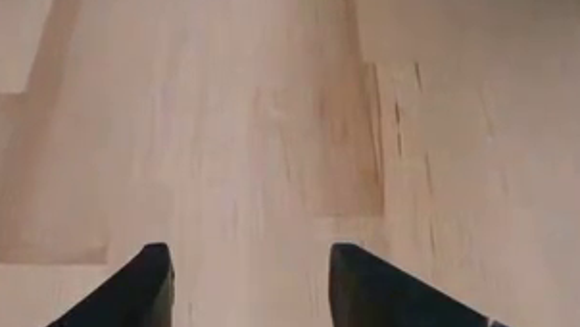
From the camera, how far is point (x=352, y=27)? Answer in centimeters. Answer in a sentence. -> In camera coordinates, point (x=352, y=27) has a depth of 27.3 cm.
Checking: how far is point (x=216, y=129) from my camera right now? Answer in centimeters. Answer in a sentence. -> Looking through the camera, point (x=216, y=129) is about 23.7 cm away.
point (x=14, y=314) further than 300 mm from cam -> No.
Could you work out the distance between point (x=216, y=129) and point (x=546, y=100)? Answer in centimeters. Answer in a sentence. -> The straight-line distance between point (x=216, y=129) and point (x=546, y=100) is 12.5 cm.
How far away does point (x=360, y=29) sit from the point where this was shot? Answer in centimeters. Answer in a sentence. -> From the lens, point (x=360, y=29) is about 27.2 cm away.
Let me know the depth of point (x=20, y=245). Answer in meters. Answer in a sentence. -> Along the camera's viewing axis, point (x=20, y=245) is 0.205 m out.
